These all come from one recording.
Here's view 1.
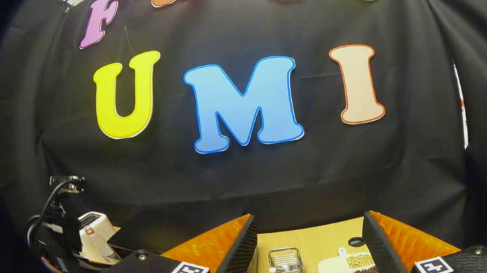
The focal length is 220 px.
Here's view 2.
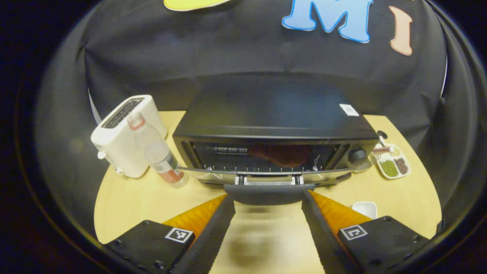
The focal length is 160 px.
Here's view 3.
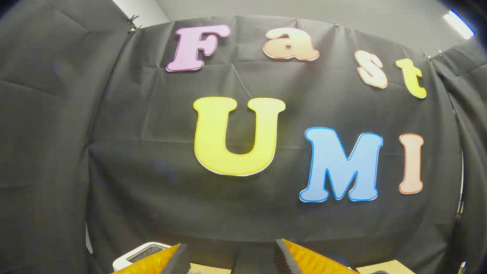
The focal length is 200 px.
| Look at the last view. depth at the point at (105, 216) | 629 millimeters. |
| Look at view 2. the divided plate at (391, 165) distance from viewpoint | 286 millimeters. |
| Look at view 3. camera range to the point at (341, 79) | 748 millimeters. |
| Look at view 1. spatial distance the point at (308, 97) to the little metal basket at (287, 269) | 536 millimeters. |
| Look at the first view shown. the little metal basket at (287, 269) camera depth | 398 millimeters. |
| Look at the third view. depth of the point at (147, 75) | 805 millimeters. |
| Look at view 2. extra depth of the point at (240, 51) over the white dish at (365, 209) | 231 millimeters. |
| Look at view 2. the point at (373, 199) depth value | 239 millimeters. |
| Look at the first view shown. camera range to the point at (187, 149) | 653 millimeters. |
